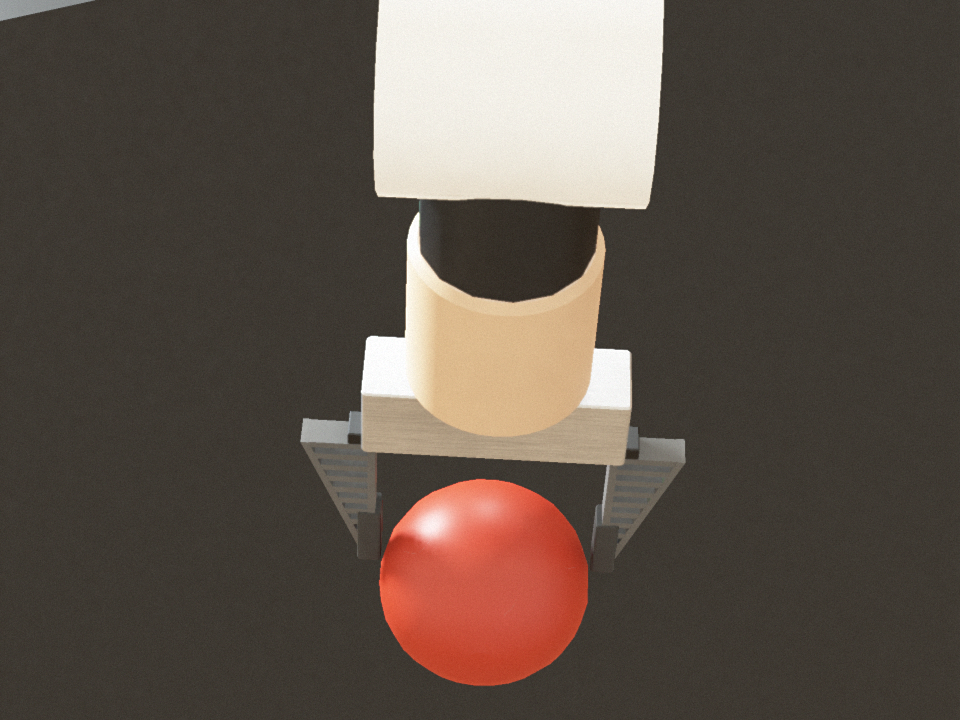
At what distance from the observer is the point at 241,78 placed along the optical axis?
1123 mm

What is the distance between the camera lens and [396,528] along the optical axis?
884 millimetres

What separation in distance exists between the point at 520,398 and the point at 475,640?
129mm

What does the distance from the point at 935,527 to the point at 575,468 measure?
0.370 m

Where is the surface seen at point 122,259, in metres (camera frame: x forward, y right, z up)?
(1.186, -0.188, 0.053)

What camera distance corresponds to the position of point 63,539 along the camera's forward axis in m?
1.339

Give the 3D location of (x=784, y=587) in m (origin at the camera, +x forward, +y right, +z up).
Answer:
(1.694, 0.229, -0.171)

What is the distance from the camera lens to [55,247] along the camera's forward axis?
45.74 inches

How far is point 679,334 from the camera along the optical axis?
141.3 cm

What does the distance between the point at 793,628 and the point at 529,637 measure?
0.922 metres

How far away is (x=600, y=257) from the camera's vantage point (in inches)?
29.68

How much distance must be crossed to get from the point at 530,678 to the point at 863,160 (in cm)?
50.5

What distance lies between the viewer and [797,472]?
1.582m

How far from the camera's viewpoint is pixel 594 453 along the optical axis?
32.03 inches

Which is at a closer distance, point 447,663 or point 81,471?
point 447,663

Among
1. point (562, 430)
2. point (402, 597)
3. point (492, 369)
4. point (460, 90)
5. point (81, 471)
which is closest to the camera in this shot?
point (460, 90)

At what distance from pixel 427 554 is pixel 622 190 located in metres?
0.219

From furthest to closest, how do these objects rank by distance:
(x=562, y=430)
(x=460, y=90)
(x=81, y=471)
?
(x=81, y=471) > (x=562, y=430) > (x=460, y=90)

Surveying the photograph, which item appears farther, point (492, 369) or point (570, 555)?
point (570, 555)

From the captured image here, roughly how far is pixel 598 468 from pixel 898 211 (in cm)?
26.0

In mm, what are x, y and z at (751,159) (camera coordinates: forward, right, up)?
(1313, 158, 117)

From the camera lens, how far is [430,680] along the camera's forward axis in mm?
1607

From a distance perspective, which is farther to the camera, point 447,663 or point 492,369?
point 447,663
